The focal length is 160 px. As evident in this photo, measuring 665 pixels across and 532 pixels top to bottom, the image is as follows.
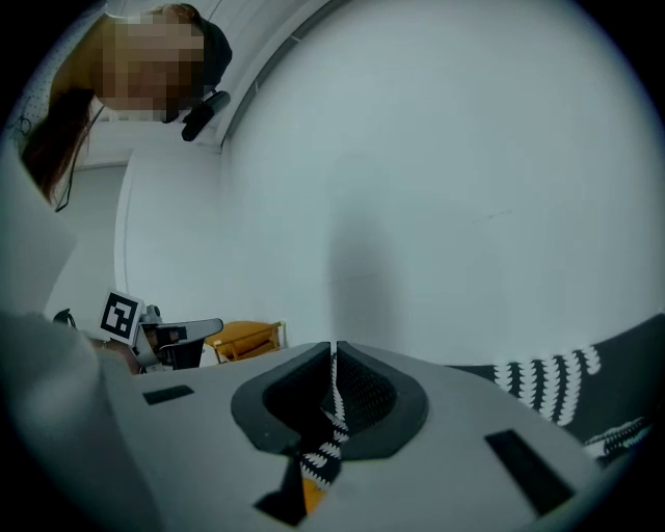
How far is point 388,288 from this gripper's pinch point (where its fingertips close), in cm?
39.5

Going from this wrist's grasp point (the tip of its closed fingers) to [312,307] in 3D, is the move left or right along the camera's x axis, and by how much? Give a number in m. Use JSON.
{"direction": "left", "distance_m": 0.092}

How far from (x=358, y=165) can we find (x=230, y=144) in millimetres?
1768

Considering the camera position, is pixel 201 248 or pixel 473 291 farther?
pixel 201 248

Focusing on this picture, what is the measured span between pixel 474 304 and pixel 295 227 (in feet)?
2.351

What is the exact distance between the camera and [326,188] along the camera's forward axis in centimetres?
56.7

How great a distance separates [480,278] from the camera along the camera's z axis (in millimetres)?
296

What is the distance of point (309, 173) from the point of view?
61.7 cm

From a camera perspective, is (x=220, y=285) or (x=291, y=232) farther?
(x=220, y=285)

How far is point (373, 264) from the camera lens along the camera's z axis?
48.6 cm

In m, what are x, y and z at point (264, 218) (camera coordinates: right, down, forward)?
(-0.416, -0.276, 0.880)

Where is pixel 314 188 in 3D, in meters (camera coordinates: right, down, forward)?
(-0.080, -0.313, 0.607)

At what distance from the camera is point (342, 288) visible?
57.8cm

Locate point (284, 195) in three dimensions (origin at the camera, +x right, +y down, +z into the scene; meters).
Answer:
(-0.251, -0.349, 0.741)

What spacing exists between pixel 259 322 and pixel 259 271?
1.360 ft

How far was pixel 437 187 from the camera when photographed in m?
0.335

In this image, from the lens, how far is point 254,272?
41.09 inches

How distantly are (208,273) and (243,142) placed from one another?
3.884ft

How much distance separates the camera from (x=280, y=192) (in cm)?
76.0

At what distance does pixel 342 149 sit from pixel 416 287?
1.750 feet

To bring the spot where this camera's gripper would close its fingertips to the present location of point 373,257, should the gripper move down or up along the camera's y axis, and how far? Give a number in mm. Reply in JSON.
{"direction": "up", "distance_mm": 76}

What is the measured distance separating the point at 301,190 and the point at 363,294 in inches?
20.13

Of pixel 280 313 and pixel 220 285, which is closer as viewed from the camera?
pixel 280 313

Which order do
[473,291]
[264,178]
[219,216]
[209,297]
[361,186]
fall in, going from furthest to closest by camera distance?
[219,216] > [209,297] > [264,178] > [361,186] > [473,291]

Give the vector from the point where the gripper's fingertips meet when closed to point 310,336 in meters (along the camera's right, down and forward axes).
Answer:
(-0.112, 0.309, 0.643)

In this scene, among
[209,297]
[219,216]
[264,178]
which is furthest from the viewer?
[219,216]

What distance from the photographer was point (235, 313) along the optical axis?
4.090ft
